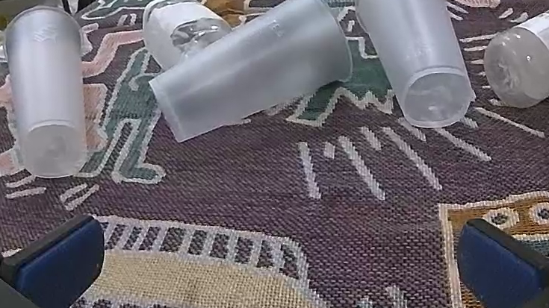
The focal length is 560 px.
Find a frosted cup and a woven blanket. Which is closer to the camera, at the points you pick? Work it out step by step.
Frosted cup: pixel (402, 14), depth ≈ 43.3 cm
Woven blanket: pixel (290, 240), depth ≈ 32.7 cm
Depths: 32.7 < 43.3
Closer to the camera: woven blanket
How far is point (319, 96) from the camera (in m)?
0.46
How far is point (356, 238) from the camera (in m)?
0.32
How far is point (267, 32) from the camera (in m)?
0.43
